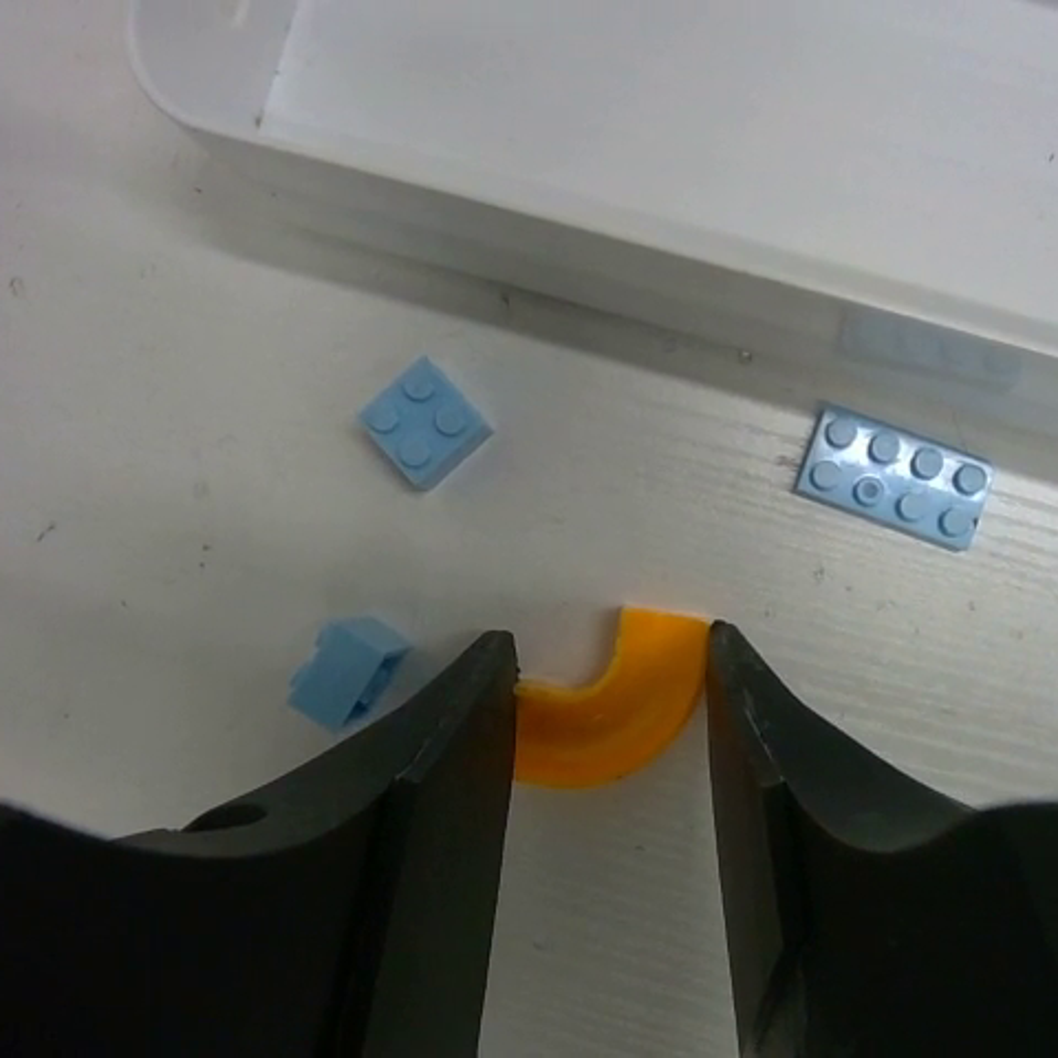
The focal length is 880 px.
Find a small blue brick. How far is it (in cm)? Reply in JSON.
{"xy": [422, 419], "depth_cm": 14.5}
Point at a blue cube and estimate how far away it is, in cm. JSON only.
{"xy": [353, 666], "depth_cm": 13.8}
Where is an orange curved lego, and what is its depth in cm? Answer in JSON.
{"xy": [583, 737], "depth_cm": 14.8}
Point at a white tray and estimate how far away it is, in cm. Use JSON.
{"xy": [1052, 214], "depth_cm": 15.1}
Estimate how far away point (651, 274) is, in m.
0.128
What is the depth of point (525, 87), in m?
0.153
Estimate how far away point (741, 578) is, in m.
0.153
